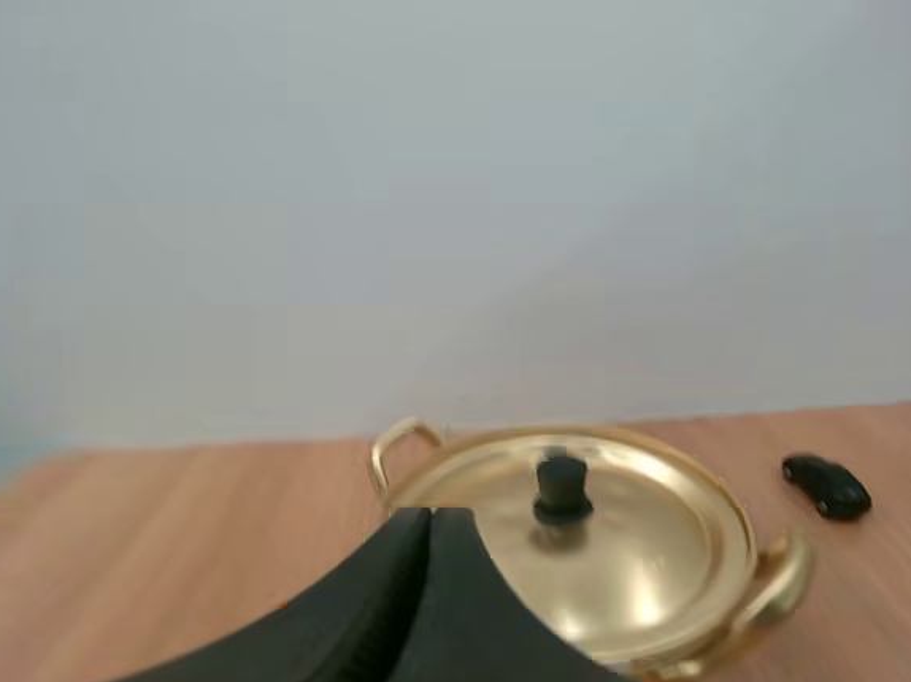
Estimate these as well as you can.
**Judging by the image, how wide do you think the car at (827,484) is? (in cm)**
3.1 centimetres

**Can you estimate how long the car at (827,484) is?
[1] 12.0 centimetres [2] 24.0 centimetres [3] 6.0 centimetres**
3

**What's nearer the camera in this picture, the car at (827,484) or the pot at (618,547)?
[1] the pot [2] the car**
1

